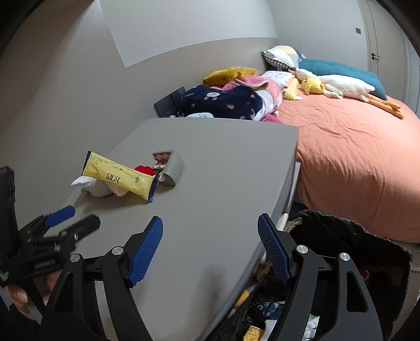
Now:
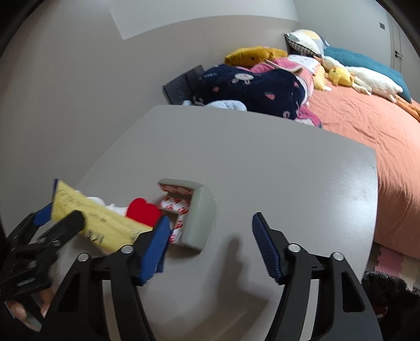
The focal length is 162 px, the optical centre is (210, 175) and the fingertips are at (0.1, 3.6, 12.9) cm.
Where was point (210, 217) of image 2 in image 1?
[179, 166]
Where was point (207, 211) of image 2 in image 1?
[178, 162]
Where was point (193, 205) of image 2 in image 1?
[169, 159]
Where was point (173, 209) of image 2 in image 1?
[160, 167]
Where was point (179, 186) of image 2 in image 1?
[163, 153]
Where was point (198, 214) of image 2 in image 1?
[172, 162]
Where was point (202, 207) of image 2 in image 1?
[175, 160]
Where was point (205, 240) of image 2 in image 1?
[177, 179]
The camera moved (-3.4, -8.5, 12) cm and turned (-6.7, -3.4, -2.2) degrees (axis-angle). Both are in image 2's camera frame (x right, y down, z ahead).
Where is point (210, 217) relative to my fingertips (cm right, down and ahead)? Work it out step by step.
Same point in image 1: (179, 166)
Lens distortion: small
Without the rotation = (179, 166) rotated by (6.7, 3.4, 2.2) degrees = (189, 146)
Parallax in y = 146 - 217 = -71 px
Pixels from centre = 146 - 175 = -29 px
Depth = (focal length * move down - pixels from centre * move ahead) / parallax = (162 * (-8.5) - (-29) * 12) / (-71) = (-1377 - (-348)) / (-71) = -1029 / (-71) = 14.5 cm
Right of the camera = (x - centre x) * depth / focal length = (210 - 210) * 14.5 / 162 = 0.0 cm
Down from the camera = (y - centre y) * depth / focal length = (217 - 175) * 14.5 / 162 = 3.8 cm
Offset = (right, down, depth) - fingertips = (0.0, 3.8, 14.5) - (0.1, 3.6, 12.9) = (-0.1, 0.2, 1.6) cm
Would closing now pinch that exact spot? maybe
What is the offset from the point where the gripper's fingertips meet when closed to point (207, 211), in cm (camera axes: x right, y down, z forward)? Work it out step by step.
Same point in image 1: (178, 162)
Lens distortion: small
Without the rotation = (178, 162) rotated by (6.7, 3.4, 2.2) degrees = (188, 142)
Parallax in y = 142 - 211 = -69 px
Pixels from centre = 142 - 175 = -33 px
Depth = (focal length * move down - pixels from centre * move ahead) / parallax = (162 * (-8.5) - (-33) * 12) / (-69) = (-1377 - (-396)) / (-69) = -981 / (-69) = 14.2 cm
Right of the camera = (x - centre x) * depth / focal length = (207 - 210) * 14.2 / 162 = -0.3 cm
Down from the camera = (y - centre y) * depth / focal length = (211 - 175) * 14.2 / 162 = 3.2 cm
Offset = (right, down, depth) - fingertips = (-0.3, 3.2, 14.2) - (0.1, 3.6, 12.9) = (-0.4, -0.4, 1.3) cm
Would closing now pinch that exact spot? maybe
